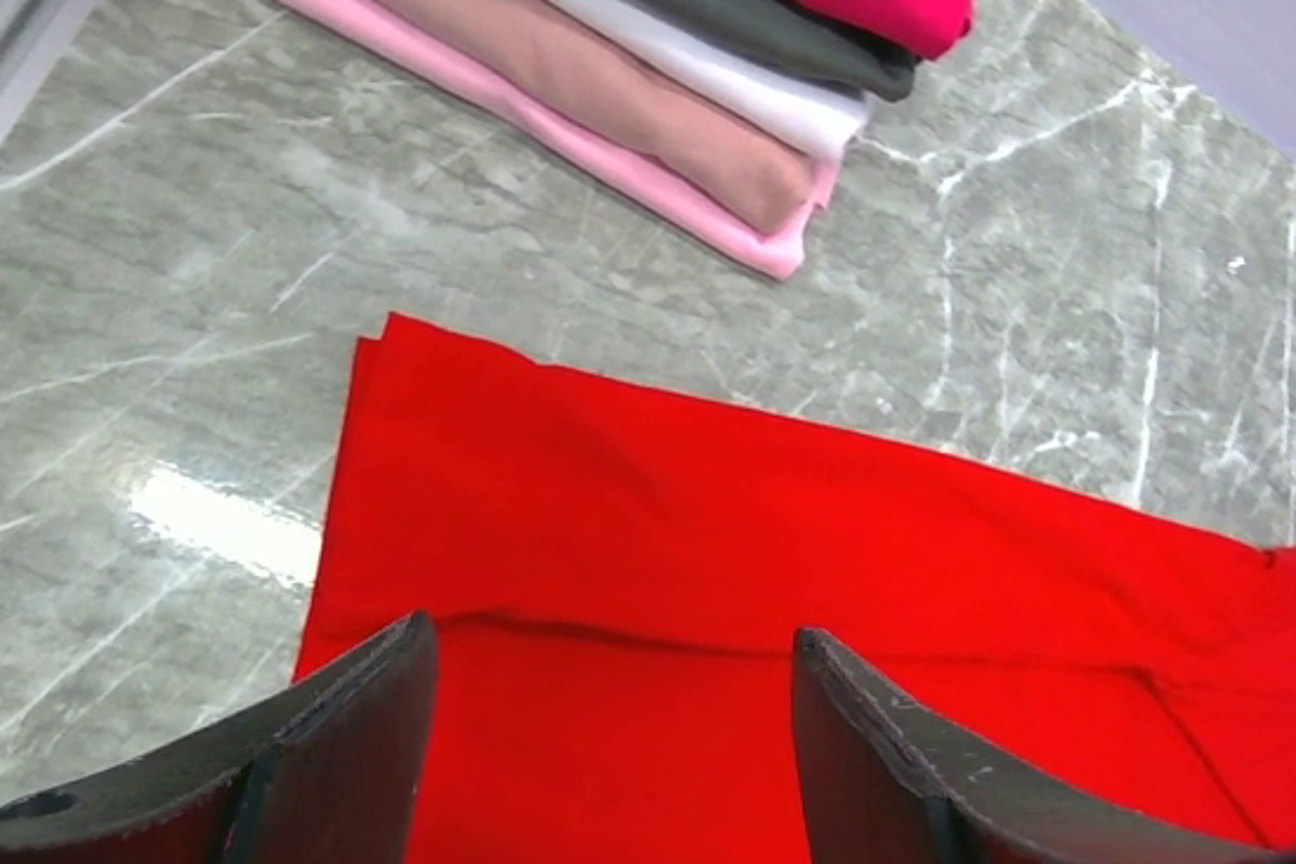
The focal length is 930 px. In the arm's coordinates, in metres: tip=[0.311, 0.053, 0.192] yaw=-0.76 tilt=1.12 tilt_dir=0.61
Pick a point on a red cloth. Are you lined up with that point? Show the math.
Red cloth: at (617, 551)
Spot straight below the gripper: (435, 683)
Gap right in the picture ≈ 0.063 m
Gap up in the picture ≈ 0.050 m
Picture right, in the arm's axes = (cos(yaw), sin(yaw)) = (cos(-0.76), sin(-0.76)) = (0.725, -0.689)
Picture up, in the arm's axes = (-sin(yaw), cos(yaw)) = (0.689, 0.725)
Move = gap right * picture right + gap up * picture up = 0.063 * (0.725, -0.689) + 0.050 * (0.689, 0.725) = (0.080, -0.007) m
Target = tip + move = (0.311, 0.053) + (0.080, -0.007) = (0.391, 0.046) m
Distance to move = sqrt(0.080^2 + (-0.007)^2) = 0.080 m
Lined up (within 0.02 m)? 0.080 >= 0.02, so no
